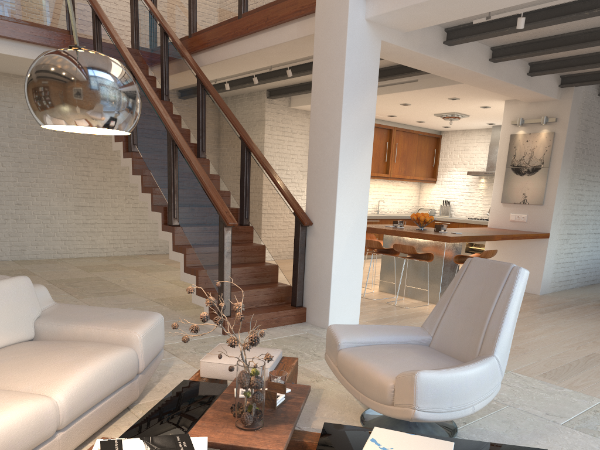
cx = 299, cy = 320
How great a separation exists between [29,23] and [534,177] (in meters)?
7.22

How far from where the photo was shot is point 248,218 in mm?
5887

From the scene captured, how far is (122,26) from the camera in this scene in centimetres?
870

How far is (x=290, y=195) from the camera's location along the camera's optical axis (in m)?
5.28

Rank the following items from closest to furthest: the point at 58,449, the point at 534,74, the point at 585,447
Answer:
the point at 58,449 < the point at 585,447 < the point at 534,74

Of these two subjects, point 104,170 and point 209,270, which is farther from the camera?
point 104,170

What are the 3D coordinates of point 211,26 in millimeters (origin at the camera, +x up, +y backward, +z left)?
(3691, -6423, 1116)

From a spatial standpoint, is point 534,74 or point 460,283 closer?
point 460,283

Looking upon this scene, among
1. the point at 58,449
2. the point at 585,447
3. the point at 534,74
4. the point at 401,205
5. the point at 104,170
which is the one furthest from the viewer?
the point at 401,205

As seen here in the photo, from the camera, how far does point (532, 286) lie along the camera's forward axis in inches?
305

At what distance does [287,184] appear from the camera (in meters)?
9.75

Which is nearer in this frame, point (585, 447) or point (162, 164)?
point (585, 447)

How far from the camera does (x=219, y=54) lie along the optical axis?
6382mm

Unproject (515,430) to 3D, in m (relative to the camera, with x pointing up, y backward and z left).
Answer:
(-0.67, -3.11, -1.31)

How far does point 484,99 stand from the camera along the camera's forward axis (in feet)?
25.3

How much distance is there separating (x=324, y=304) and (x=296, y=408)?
290cm

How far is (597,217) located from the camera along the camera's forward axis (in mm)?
8423

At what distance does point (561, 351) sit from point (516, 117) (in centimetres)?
441

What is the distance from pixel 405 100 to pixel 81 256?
6137mm

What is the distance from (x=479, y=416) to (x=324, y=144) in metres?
2.94

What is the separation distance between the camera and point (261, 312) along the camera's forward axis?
5055mm

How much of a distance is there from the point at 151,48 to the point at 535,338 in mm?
6329

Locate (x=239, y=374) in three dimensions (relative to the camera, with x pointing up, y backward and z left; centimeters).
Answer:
(-21, -204, 24)
